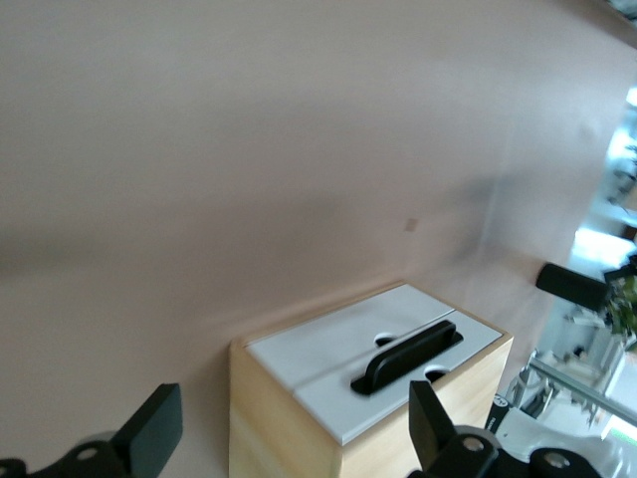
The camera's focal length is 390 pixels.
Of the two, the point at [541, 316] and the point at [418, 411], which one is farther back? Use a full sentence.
For the point at [541, 316] versus the point at [418, 411], the deeper object is the point at [541, 316].
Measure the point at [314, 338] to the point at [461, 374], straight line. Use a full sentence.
The Euclidean distance from the point at [314, 338] to the point at [461, 374] measures 18.8 centimeters.
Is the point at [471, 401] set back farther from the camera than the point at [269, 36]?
Yes
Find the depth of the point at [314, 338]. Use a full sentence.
The camera sees the point at [314, 338] at a depth of 51.0 centimeters.
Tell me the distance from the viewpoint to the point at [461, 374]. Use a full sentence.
The range from the camera to the point at [461, 374] is 46.7 centimeters.
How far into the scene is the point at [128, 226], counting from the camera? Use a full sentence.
Looking through the camera, the point at [128, 226] is about 35.9 centimeters away.
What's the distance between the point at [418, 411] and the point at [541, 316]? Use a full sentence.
The point at [418, 411] and the point at [541, 316] sit about 157.4 centimeters from each other.
